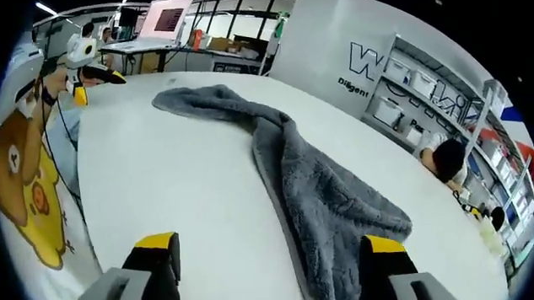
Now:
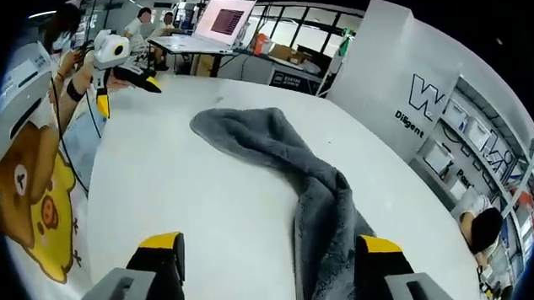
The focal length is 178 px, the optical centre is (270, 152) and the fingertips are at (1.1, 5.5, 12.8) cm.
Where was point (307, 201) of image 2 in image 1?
[257, 131]
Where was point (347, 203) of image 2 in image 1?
[292, 128]
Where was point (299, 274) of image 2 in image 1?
[268, 181]
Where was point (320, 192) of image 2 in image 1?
[268, 126]
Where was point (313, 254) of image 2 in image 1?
[275, 165]
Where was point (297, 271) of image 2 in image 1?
[266, 181]
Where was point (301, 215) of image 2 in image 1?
[256, 142]
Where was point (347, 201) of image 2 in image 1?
[291, 127]
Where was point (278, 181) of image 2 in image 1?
[233, 128]
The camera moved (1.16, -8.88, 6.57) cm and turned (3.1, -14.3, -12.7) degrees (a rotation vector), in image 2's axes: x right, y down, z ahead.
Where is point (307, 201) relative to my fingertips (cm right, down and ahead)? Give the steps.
Match in image 1: (257, 131)
Lens distortion: small
Corrected for the turn = (257, 131) rotated by (-3.1, 14.3, 12.7) degrees = (305, 143)
Disparity in y = 143 − 201 = -58 px
Pixels from centre = 143 − 152 = -9 px
Depth = (focal length × move down − pixels from centre × move ahead) / disparity = (178 × (-8.88) − (-9) × 6.57) / (-58) = (-1580.64 − (-59.13)) / (-58) = -1521.51 / (-58) = 26.2 cm
Right of the camera ≈ 5.6 cm
Down from the camera ≈ 7.5 cm
Offset = (right, down, depth) − fingertips = (5.6, 7.5, 26.2) − (1.1, 5.5, 12.8) = (4.5, 2.0, 13.4) cm
Would closing now pinch that exact spot? no
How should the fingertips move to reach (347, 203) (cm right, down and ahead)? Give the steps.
Match in image 1: (292, 128)
Lens distortion: too large to triangulate
Estimated depth ≈ 25.1 cm
Right of the camera ≈ 12.1 cm
Down from the camera ≈ 7.9 cm
Offset = (right, down, depth) − fingertips = (12.1, 7.9, 25.1) − (1.1, 5.5, 12.8) = (11.0, 2.4, 12.3) cm
Would closing now pinch that exact spot? no
